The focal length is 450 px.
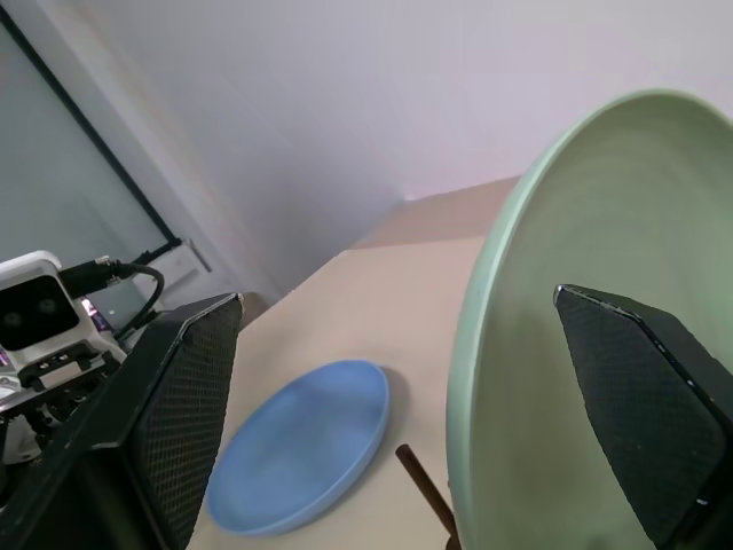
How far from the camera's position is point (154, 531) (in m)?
0.062

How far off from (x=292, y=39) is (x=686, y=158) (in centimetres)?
87.1

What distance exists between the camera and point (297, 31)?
0.857 m

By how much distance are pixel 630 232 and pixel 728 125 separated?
41 mm

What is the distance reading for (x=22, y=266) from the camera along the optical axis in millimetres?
244

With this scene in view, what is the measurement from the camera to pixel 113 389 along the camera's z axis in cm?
6.2

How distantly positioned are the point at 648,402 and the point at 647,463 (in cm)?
1.0

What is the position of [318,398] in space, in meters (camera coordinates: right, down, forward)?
(-0.042, 0.130, 0.463)

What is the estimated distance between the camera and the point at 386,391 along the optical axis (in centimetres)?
39.6

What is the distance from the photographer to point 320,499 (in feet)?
1.062

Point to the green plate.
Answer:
(573, 378)

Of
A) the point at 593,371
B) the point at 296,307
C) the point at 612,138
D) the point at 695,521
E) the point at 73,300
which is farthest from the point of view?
the point at 296,307

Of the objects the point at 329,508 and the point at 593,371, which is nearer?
the point at 593,371

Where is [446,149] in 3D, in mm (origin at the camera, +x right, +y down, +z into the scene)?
(157, -223, 819)

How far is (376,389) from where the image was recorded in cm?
41.5

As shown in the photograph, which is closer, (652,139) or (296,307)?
(652,139)

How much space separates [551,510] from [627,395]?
0.117 ft

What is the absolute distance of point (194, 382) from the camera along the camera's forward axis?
0.074 metres
